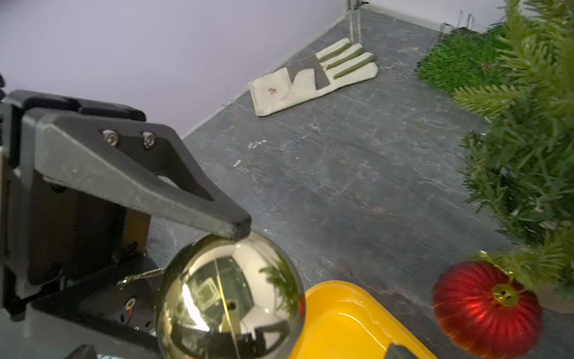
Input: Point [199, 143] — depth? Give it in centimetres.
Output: 65.6 cm
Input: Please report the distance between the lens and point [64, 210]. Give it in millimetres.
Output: 105 mm
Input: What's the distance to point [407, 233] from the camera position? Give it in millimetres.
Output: 448 mm
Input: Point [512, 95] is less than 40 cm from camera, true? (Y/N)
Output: Y
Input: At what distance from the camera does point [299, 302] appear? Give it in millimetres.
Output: 103 mm
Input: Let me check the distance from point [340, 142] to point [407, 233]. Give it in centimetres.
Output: 19.1 cm
